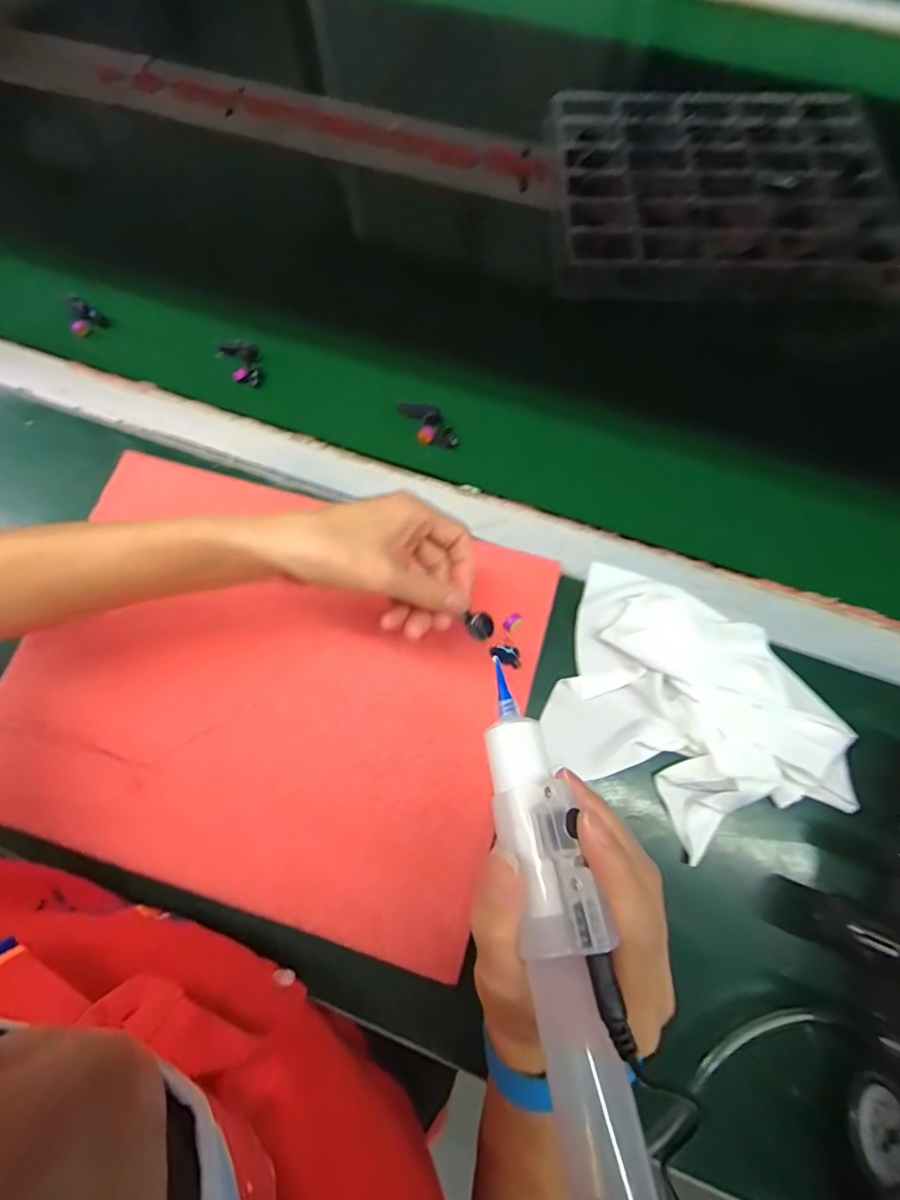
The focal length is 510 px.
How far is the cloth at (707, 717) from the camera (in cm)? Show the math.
Edges: (578, 608), (856, 812)
Real span ≈ 21.4 cm
Apparent span = √((856 − 578)² + (812 − 608)²) = 345 px
Depth = focal length × real span / apparent span = 510 × 21.4 / 345 = 31.6 cm
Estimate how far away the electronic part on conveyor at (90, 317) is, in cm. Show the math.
Edges: (69, 324), (111, 324)
Real span ≈ 3.6 cm
Apparent span = 111 − 69 = 42 px
Depth = focal length × real span / apparent span = 510 × 3.6 / 42 = 43.7 cm
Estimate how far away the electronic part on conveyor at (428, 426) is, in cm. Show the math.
Edges: (397, 405), (457, 446)
Real span ≈ 5.6 cm
Apparent span = √((457 − 397)² + (446 − 405)²) = 73 px
Depth = focal length × real span / apparent span = 510 × 5.6 / 73 = 39.1 cm
